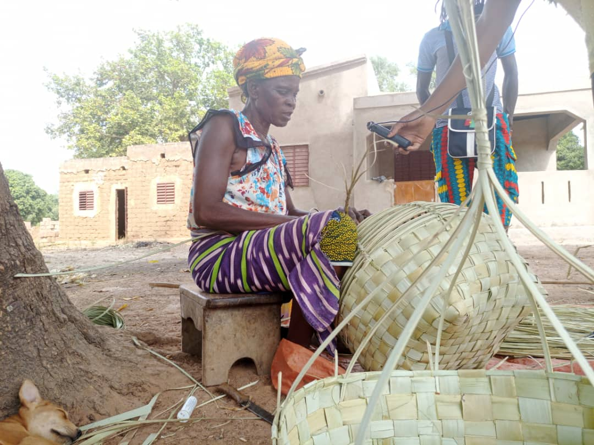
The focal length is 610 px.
Q: Let me know the depth of the black handheld device.
A: 1.84 m
Q: Let me know the depth of the large woven palm basket at (466, 303).
A: 1.59 m
Q: Let me know the depth of the seated woman.
A: 2.09 m
Q: What is the length of the black handheld device at its widest or tallest, whichever is longer?
A: 0.15 m
Q: Please compute the straight-line distance between the large woven palm basket at (466, 303) and the black handheld device at (385, 133).
A: 0.57 m
Q: the large woven palm basket at (466, 303) how wide
A: 0.51 m
